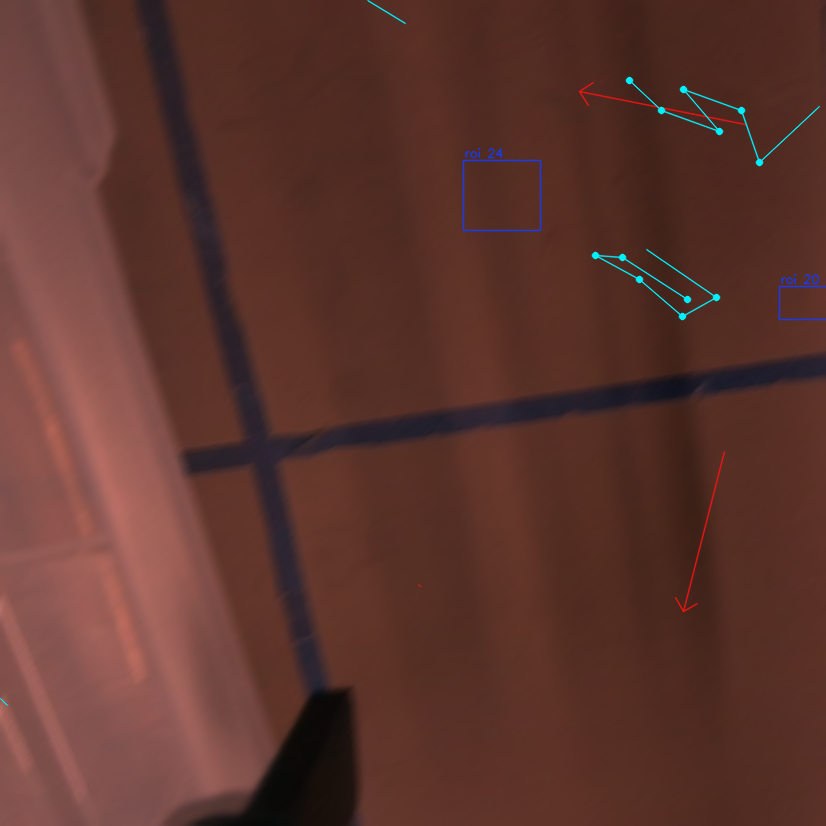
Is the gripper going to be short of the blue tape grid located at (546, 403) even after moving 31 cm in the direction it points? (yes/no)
No

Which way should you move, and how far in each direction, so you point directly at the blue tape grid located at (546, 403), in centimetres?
Left by 0.7 cm / up by 4.3 cm

